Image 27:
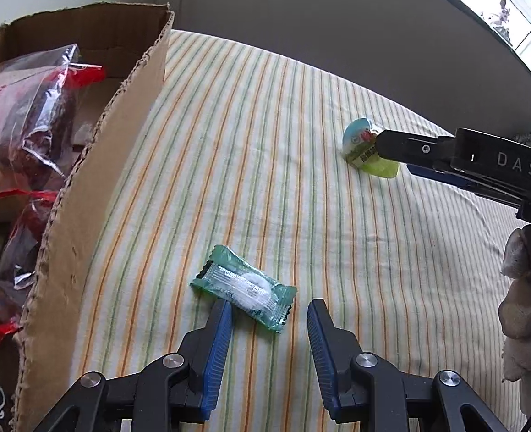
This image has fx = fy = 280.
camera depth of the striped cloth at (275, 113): 8.2 in
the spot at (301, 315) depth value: 5.3 in
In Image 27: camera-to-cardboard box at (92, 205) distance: 3.8 in
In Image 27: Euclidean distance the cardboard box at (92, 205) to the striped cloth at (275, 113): 6.1 in
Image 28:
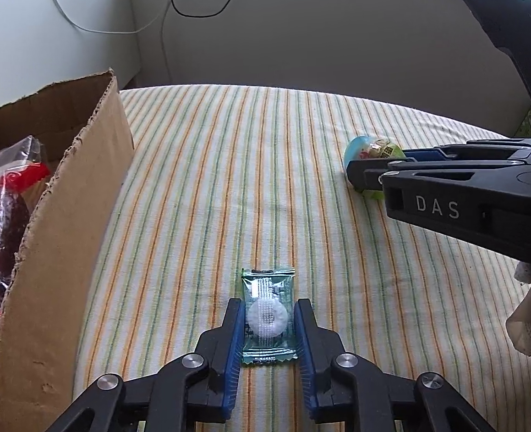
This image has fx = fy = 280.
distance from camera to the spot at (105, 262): 5.3 in
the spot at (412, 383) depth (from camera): 2.5 in
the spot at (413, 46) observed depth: 19.8 in
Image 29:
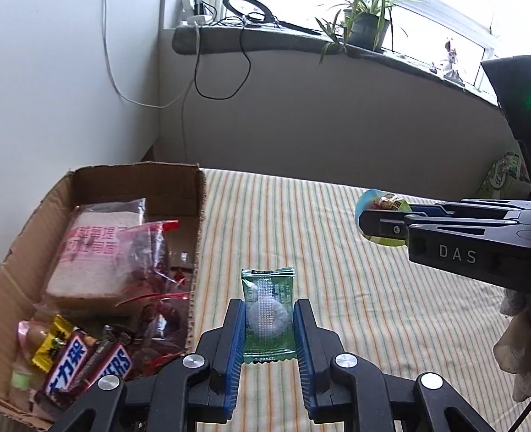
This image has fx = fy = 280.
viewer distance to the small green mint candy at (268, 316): 4.6 in
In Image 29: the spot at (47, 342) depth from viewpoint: 5.9 in
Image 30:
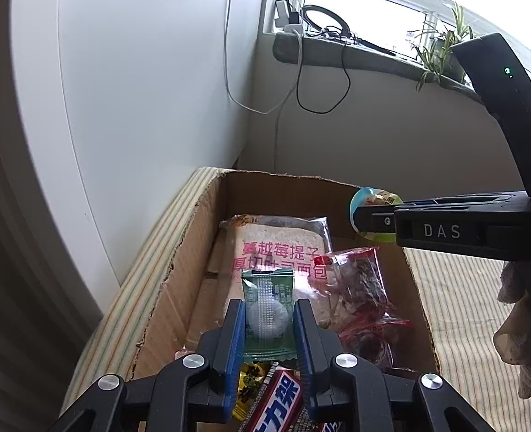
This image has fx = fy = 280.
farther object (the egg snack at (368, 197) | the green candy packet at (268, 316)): the egg snack
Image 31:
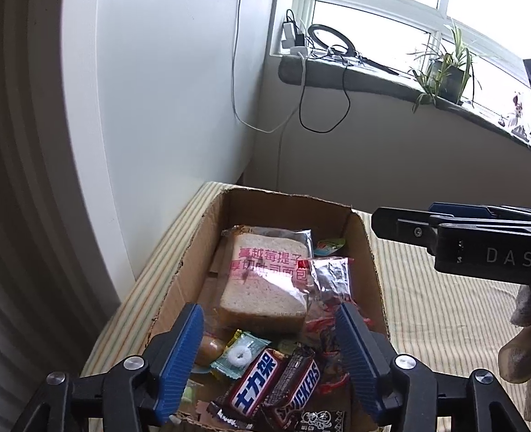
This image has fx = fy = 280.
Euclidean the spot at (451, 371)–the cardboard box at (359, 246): 7.1 in
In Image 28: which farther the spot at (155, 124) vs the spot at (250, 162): the spot at (155, 124)
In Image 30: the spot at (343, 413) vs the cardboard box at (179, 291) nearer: the spot at (343, 413)
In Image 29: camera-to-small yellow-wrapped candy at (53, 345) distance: 5.9 in
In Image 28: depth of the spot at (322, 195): 6.8 in
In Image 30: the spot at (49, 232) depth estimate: 5.6 in
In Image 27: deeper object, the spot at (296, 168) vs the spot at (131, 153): the spot at (296, 168)
